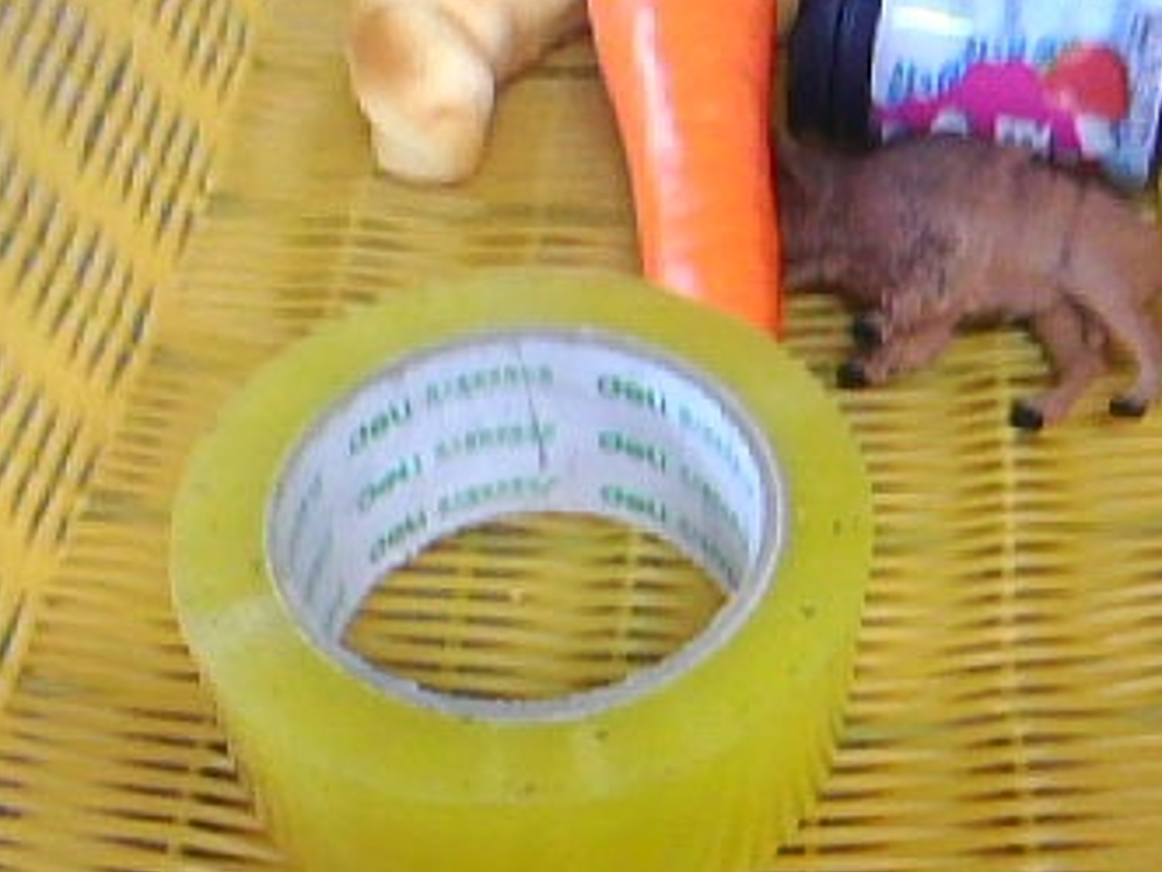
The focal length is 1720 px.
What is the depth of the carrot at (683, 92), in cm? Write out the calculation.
Physical span ≈ 3.3 cm
Edges: (610, 92), (771, 92)
Apparent span = 771 − 610 = 161 px
Depth = focal length × physical span ÷ apparent span = 1720 × 3.3 ÷ 161 = 35.3 cm
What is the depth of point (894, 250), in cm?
33.5
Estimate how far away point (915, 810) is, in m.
0.28
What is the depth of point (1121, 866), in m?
0.27
